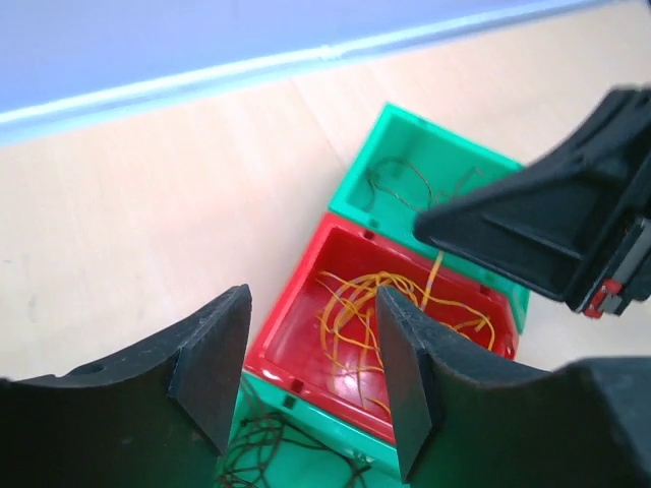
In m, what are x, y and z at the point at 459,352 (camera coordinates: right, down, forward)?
(0.028, 0.022, 0.084)

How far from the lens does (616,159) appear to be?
0.17 metres

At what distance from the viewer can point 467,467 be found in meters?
0.06

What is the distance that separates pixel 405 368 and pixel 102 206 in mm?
330

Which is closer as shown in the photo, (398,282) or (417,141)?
(398,282)

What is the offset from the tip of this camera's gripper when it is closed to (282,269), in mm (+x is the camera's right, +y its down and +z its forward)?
(-33, 1, 191)

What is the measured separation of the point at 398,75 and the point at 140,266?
349 millimetres

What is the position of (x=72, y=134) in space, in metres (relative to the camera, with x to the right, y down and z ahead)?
(-0.237, -0.107, 0.365)

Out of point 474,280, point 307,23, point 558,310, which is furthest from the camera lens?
point 307,23

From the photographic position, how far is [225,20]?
15.08 inches

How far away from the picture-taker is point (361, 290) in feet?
1.01

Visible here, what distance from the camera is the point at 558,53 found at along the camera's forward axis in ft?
1.73

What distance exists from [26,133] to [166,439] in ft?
1.33

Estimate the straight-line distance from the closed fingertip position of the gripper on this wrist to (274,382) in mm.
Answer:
101

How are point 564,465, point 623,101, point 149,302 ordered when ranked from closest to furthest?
point 564,465, point 623,101, point 149,302

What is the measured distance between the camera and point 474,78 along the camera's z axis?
48.1cm

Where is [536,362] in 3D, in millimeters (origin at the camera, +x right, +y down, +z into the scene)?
(179, 97, 340)

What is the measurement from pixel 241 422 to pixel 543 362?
0.26 metres

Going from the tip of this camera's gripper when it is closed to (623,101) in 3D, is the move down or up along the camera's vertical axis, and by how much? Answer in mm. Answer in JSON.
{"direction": "up", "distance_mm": 84}

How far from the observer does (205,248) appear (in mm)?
339

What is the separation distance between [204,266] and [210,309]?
0.23 metres

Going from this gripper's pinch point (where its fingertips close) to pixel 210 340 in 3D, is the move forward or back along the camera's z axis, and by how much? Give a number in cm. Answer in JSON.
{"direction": "back", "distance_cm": 5.0}

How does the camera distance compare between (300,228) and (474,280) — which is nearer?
(474,280)

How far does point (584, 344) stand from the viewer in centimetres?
35.3

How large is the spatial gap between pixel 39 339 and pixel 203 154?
0.667ft

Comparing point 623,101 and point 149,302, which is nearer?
point 623,101

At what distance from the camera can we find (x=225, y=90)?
16.38 inches
